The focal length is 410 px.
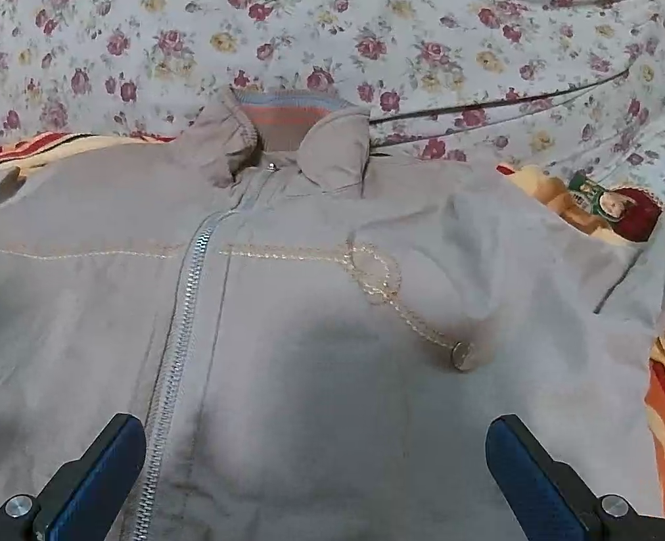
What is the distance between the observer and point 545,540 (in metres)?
0.067

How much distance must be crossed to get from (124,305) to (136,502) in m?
0.090

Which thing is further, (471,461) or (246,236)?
(246,236)

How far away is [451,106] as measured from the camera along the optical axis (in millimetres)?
352

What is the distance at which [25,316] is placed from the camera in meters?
0.159

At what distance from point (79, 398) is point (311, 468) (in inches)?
3.99

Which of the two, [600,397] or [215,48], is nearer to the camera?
[600,397]

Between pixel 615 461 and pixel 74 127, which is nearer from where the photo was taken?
pixel 615 461

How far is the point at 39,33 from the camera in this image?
0.323 metres

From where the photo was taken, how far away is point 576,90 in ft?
1.125

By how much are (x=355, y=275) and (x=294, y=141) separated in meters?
0.198

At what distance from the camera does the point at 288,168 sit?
0.328 meters

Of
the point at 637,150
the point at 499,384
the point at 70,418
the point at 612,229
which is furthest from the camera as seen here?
the point at 637,150

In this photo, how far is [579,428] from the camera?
0.477ft

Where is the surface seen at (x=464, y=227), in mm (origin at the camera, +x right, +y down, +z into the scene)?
(76, -26, 225)

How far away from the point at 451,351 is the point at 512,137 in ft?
0.924

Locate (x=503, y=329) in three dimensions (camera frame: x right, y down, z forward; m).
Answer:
(0.079, 0.026, 0.175)

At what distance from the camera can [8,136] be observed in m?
0.355

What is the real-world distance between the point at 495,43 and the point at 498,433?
1.271 ft

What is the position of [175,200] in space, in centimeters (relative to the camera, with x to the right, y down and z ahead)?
(-10.2, -4.8, 25.1)

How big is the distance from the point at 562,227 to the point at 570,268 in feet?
0.097

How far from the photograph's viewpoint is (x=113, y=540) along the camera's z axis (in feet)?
0.336

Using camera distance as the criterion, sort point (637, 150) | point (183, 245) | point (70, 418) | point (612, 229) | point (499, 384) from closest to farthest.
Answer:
point (70, 418)
point (499, 384)
point (183, 245)
point (612, 229)
point (637, 150)
